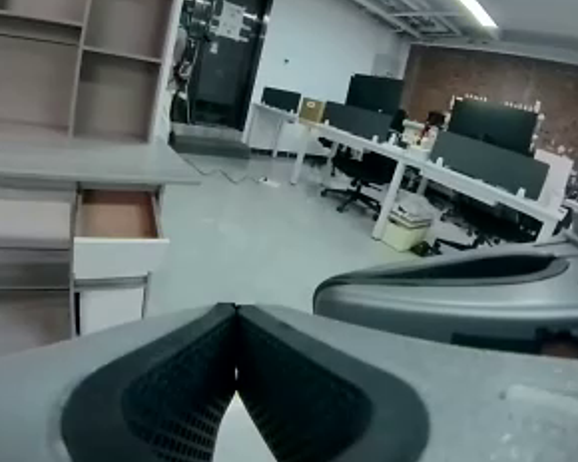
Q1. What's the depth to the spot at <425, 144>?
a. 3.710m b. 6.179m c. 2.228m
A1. c

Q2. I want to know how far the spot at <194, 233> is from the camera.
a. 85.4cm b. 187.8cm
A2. b

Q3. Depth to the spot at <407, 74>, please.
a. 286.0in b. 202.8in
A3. b

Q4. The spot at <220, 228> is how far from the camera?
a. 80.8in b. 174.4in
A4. a

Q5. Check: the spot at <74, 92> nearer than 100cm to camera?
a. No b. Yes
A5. b

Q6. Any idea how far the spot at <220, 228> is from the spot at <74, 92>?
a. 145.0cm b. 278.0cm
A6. a

